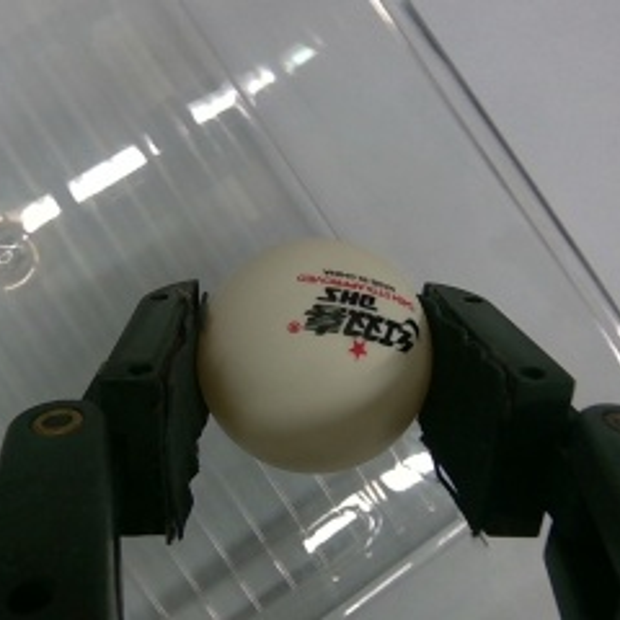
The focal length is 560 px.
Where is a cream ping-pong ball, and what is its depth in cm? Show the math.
Pixel: (313, 342)
Edge pixels: (200, 356), (430, 356)
Size in the image = 430 - 200 = 230 px
Real size ≈ 3.8 cm
Depth = focal length * real size / size in the image = 560 * 3.8 / 230 = 9.3 cm
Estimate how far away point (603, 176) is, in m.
0.160
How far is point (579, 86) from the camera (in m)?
0.161
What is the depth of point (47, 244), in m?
0.146
